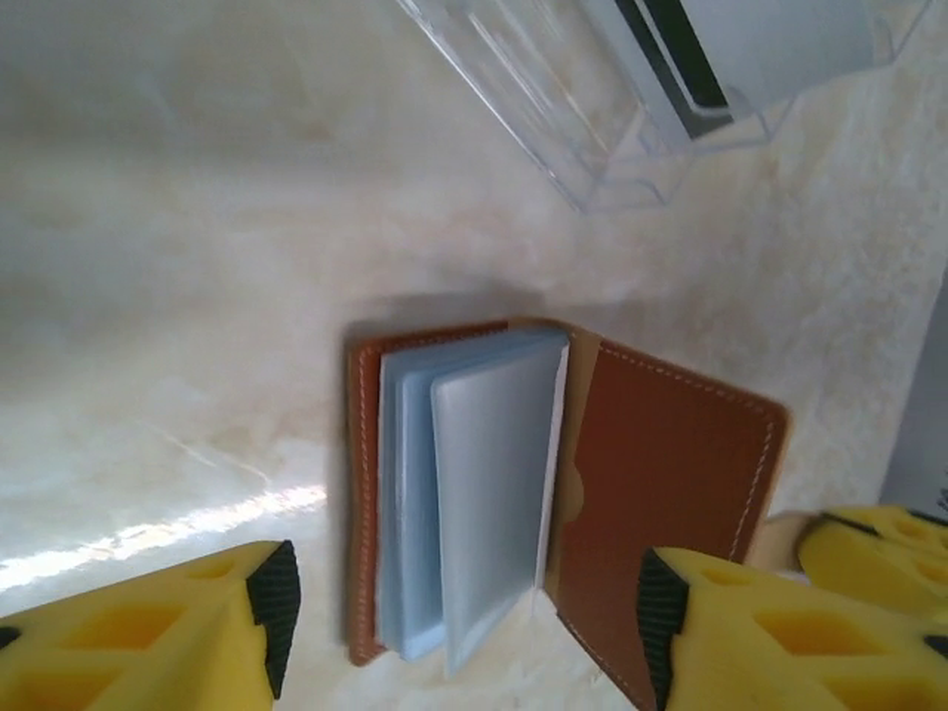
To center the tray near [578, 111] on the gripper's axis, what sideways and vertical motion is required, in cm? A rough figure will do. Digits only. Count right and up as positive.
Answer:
[4, 6]
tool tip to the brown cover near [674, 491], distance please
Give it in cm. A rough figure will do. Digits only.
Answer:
9
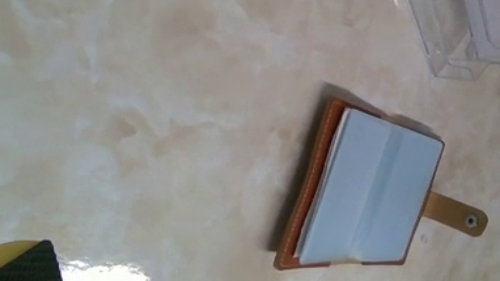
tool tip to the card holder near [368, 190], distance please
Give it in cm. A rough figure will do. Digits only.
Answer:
25
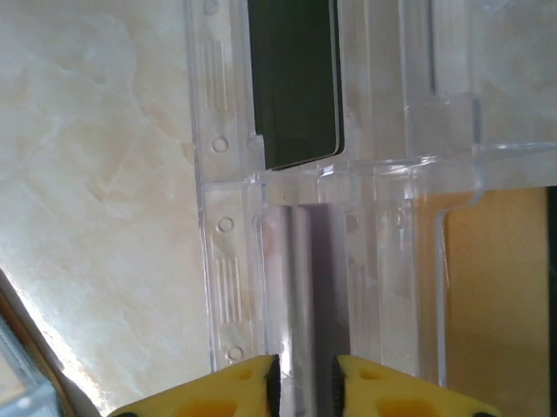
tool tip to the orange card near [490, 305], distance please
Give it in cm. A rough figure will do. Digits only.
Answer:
5
